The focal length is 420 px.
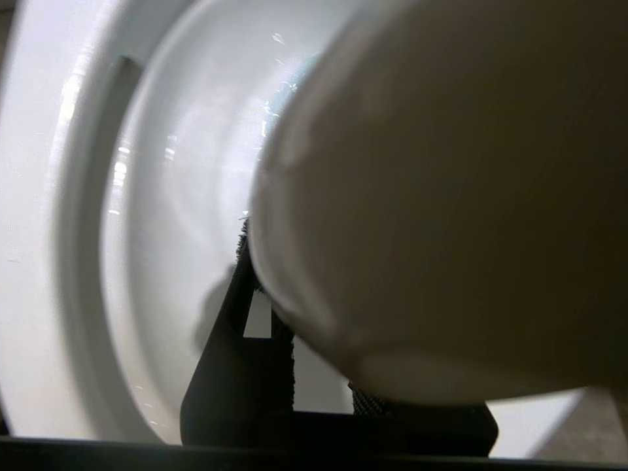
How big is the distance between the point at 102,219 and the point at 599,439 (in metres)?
0.775

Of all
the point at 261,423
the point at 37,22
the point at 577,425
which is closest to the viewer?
the point at 261,423

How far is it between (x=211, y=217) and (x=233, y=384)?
0.891ft

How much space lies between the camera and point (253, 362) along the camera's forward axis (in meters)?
0.081

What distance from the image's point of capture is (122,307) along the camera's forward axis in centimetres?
26.5

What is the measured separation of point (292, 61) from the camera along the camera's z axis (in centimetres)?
33.4

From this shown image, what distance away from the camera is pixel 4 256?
0.698 ft

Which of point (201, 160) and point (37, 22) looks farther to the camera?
point (201, 160)

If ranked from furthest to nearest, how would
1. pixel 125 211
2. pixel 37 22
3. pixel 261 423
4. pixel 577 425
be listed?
pixel 577 425
pixel 125 211
pixel 37 22
pixel 261 423

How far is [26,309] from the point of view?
0.705 feet

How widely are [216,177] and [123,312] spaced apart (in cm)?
13.0

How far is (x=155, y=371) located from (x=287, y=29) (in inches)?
10.29

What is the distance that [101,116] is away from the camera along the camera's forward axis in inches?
9.72

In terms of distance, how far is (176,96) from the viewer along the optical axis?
0.297 meters

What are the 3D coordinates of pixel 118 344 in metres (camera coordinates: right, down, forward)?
(-0.123, 0.069, 0.255)

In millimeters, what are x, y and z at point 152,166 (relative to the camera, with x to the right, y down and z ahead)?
(-120, -51, 302)

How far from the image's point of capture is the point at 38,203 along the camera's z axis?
0.701 ft

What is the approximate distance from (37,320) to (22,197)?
0.068 m

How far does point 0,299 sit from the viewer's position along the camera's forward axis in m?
0.213

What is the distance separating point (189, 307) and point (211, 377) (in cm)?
24.6

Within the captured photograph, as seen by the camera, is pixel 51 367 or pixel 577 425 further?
pixel 577 425

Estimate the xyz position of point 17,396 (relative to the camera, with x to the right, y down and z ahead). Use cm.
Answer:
(-16.4, 8.9, 21.7)
